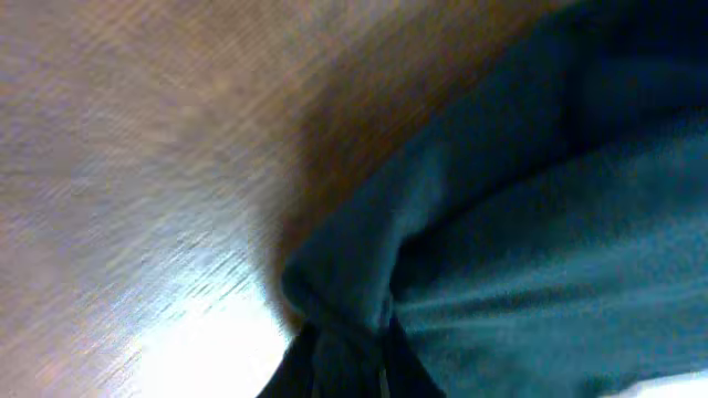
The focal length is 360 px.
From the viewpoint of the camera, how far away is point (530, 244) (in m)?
0.096

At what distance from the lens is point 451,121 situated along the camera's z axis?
9.7 cm

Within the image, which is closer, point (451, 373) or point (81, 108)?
point (81, 108)

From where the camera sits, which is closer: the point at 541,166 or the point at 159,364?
the point at 541,166

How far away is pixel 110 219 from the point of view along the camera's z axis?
0.097 m

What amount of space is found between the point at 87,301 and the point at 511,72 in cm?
13.8

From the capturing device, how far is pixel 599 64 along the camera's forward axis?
0.095 m

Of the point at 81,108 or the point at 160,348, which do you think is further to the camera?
the point at 160,348

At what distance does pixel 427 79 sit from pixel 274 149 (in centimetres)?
4.7

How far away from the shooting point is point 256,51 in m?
0.087

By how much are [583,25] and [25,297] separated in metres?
0.171

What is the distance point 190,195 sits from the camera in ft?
0.325

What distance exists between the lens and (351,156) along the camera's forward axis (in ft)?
0.345

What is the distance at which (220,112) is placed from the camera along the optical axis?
91 mm

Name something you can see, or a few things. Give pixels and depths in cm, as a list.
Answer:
- black fabric [520, 221]: 9.7 cm

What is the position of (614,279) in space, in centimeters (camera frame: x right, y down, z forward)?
(8.1, 2.5, 11.1)

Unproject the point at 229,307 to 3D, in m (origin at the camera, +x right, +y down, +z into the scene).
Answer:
(-0.042, 0.036, 0.119)

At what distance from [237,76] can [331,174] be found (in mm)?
36
